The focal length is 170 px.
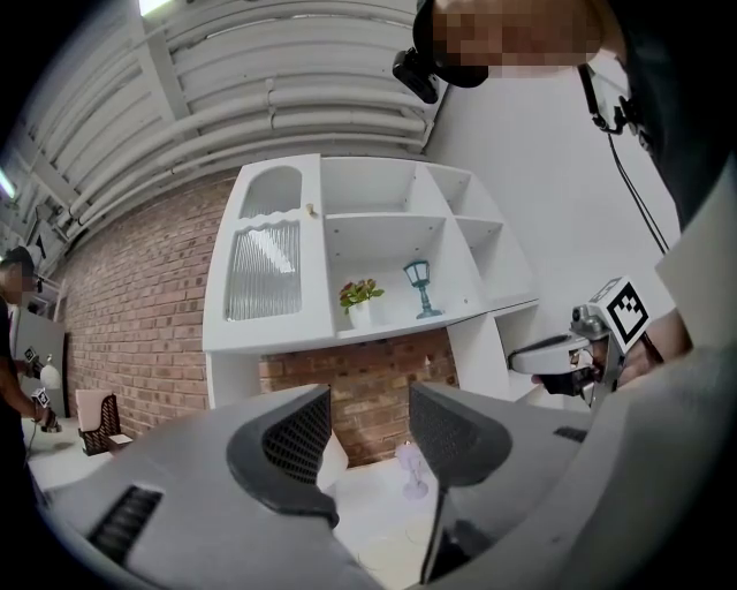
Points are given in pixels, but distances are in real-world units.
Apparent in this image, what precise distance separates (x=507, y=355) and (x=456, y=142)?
4.504 ft

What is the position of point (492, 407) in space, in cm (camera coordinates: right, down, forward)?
(5.8, 5.4, 6.4)

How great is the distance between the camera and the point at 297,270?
37.7 centimetres

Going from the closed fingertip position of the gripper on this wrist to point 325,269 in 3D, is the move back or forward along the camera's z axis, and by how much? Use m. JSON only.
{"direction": "forward", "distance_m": 0.266}

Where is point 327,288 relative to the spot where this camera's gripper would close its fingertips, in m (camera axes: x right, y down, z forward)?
(-0.099, -0.066, 0.251)

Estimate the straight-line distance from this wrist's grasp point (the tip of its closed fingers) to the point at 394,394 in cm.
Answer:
60.6

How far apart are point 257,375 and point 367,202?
85.4 cm

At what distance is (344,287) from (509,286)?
64.8 centimetres

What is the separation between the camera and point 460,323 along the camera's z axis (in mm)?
551

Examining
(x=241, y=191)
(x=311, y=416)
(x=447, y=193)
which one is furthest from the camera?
(x=447, y=193)

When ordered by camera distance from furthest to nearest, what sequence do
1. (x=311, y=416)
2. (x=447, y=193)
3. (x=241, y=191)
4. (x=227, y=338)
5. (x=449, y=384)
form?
(x=447, y=193), (x=449, y=384), (x=241, y=191), (x=227, y=338), (x=311, y=416)

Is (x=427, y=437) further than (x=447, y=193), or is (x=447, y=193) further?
(x=447, y=193)

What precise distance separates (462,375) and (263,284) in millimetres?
686

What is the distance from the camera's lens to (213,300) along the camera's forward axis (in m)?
0.32

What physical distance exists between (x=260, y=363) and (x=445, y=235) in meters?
0.81

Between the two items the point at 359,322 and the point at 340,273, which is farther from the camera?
the point at 340,273

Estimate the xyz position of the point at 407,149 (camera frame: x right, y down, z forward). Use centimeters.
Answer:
(31.8, -126.6, 123.4)

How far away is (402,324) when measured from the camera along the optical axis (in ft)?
1.25

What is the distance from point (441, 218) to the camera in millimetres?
523

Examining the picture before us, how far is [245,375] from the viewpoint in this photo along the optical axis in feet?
1.37

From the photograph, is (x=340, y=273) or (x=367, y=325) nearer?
(x=367, y=325)

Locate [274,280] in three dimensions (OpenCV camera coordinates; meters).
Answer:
(-0.218, -0.032, 0.366)

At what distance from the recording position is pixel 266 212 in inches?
16.74

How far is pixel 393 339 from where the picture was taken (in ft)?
2.24

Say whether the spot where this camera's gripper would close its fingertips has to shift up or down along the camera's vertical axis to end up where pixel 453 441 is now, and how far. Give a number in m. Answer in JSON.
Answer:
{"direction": "down", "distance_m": 0.018}

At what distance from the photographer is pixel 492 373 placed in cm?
41.6

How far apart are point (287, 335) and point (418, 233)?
1.713ft
